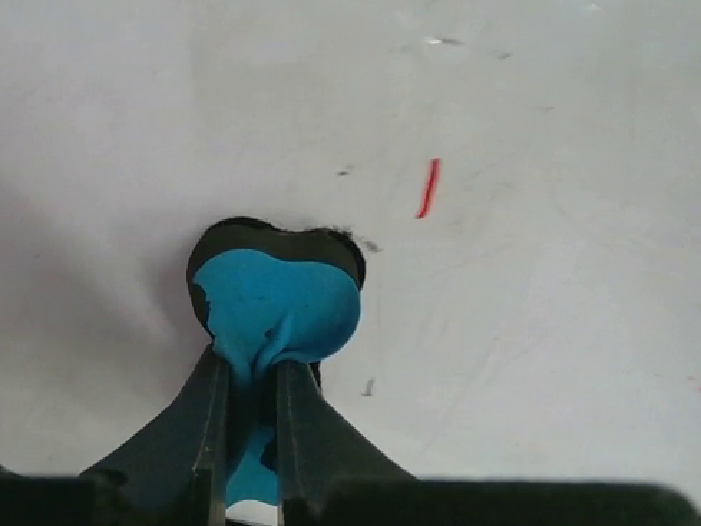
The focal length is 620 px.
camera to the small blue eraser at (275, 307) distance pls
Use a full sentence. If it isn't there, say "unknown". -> In camera coordinates, the small blue eraser at (275, 307) has a depth of 12.4 cm.
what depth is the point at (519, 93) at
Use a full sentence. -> Relative to the camera, the point at (519, 93) sits at a depth of 11.5 cm.
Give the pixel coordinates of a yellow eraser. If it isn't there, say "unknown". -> unknown
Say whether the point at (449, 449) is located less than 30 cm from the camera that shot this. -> Yes
